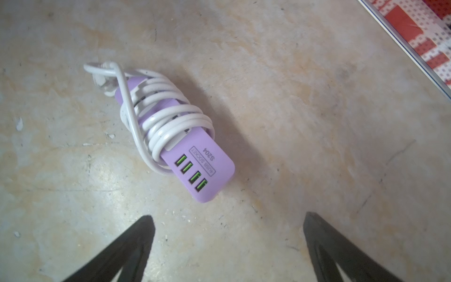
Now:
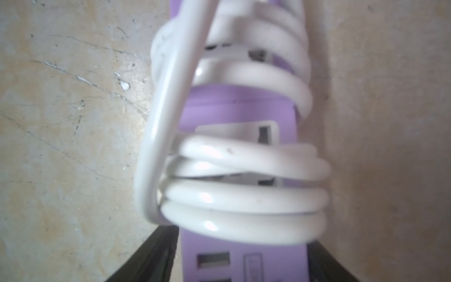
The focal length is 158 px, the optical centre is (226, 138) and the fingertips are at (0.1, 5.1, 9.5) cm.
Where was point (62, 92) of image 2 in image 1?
[75, 157]
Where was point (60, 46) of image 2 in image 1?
[68, 134]
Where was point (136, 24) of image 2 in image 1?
[109, 105]
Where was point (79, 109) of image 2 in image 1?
[88, 160]
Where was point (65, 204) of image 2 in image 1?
[92, 222]
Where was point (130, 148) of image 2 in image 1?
[125, 166]
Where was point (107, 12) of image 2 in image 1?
[91, 107]
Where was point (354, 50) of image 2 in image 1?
[212, 74]
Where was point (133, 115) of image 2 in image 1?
[121, 148]
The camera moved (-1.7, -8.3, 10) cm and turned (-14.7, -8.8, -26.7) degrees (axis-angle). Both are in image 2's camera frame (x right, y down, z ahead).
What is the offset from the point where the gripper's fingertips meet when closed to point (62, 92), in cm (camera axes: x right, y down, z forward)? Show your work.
Same point in image 1: (75, 157)
Lens distortion: small
Corrected for the turn = (75, 157) rotated by (14.7, 8.8, 26.7) degrees = (124, 58)
Disparity in x = 124 − 62 = 62 px
Pixels from centre = 124 − 226 = -102 px
Depth = (focal length × move right − pixels from centre × move ahead) ÷ disparity = (158 × (-1.7) − (-102) × 10) ÷ 62 = (-268.6 − (-1020)) ÷ 62 = 751.4 ÷ 62 = 12.1 cm
Right of the camera ≈ -12.7 cm
Down from the camera ≈ -3.3 cm
Offset = (right, down, depth) − fingertips = (-12.7, -3.3, 12.1) − (0.1, 5.1, 9.5) = (-12.8, -8.4, 2.6) cm
Between the fingers? no
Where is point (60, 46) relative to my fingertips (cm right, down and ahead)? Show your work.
Same point in image 1: (68, 134)
Lens distortion: small
Corrected for the turn = (68, 134) rotated by (14.7, 8.8, 26.7) degrees = (124, 33)
Disparity in x = 124 − 60 = 64 px
Pixels from centre = 124 − 226 = -102 px
Depth = (focal length × move right − pixels from centre × move ahead) ÷ disparity = (158 × (-1.7) − (-102) × 10) ÷ 64 = (-268.6 − (-1020)) ÷ 64 = 751.4 ÷ 64 = 11.7 cm
Right of the camera ≈ -12.4 cm
Down from the camera ≈ -6.4 cm
Offset = (right, down, depth) − fingertips = (-12.4, -6.4, 11.7) − (0.1, 5.1, 9.5) = (-12.5, -11.5, 2.2) cm
Between the fingers? no
